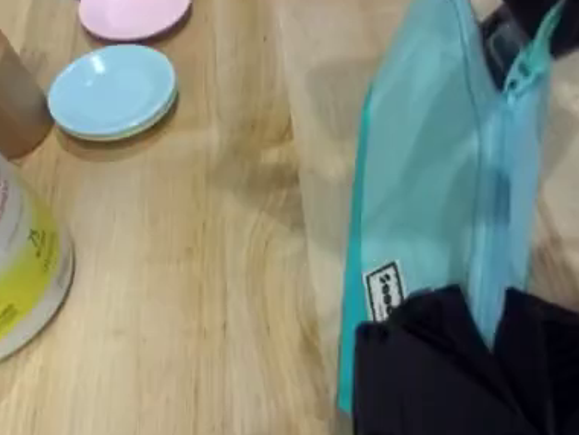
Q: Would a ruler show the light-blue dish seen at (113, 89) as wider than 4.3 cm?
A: Yep
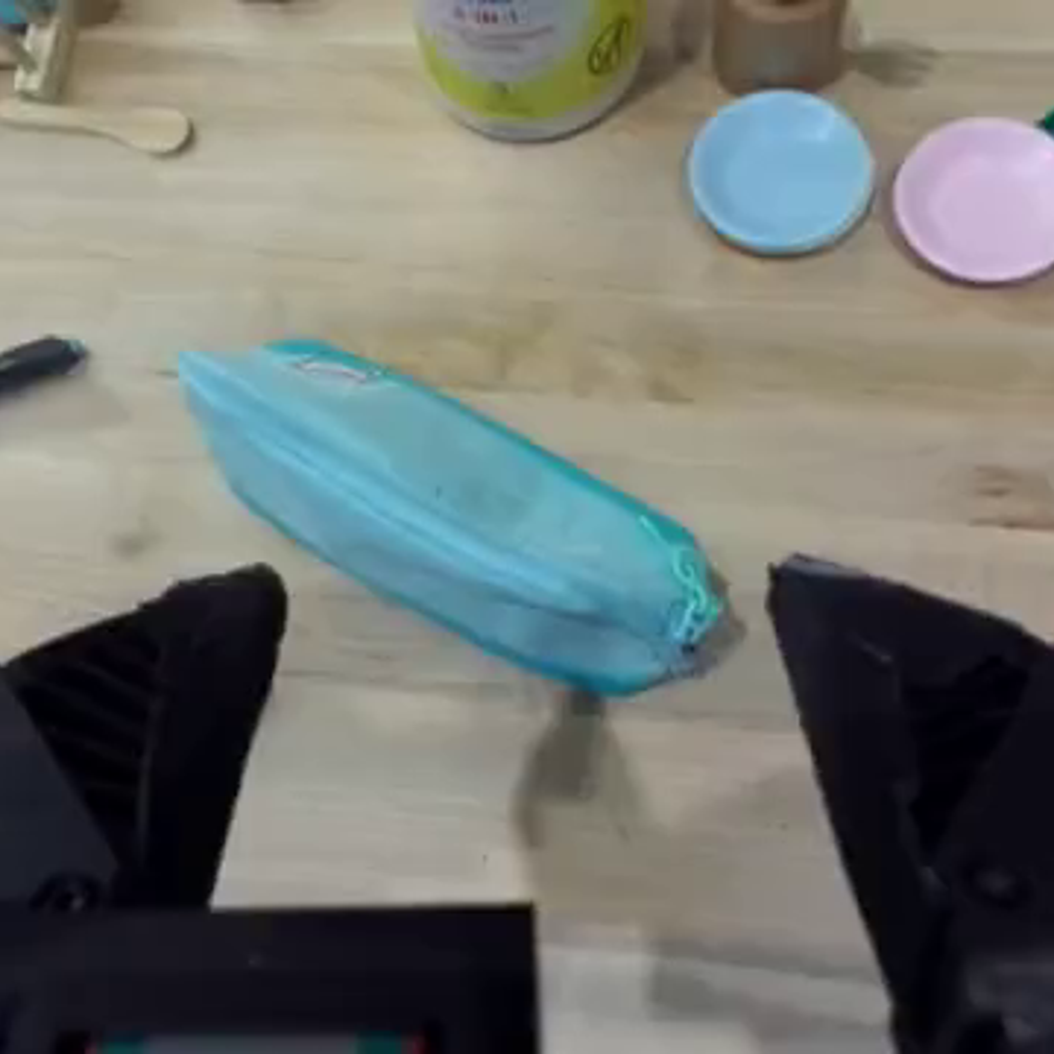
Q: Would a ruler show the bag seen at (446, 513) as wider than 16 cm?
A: Nope
